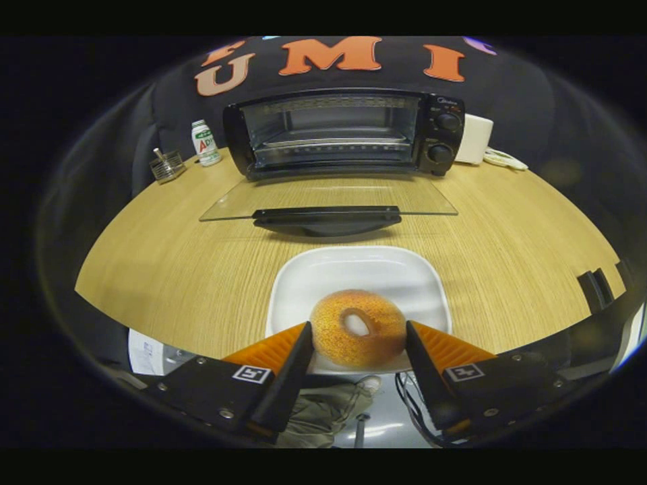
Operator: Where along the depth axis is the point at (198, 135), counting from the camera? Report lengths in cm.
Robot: 48.5 cm
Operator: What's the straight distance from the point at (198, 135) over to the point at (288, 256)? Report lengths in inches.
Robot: 22.3 in
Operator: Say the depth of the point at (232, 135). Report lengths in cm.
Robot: 29.5 cm
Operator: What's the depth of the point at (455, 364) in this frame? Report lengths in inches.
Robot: 2.8 in
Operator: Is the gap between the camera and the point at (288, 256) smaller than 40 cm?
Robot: yes
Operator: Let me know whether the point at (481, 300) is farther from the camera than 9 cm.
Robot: yes
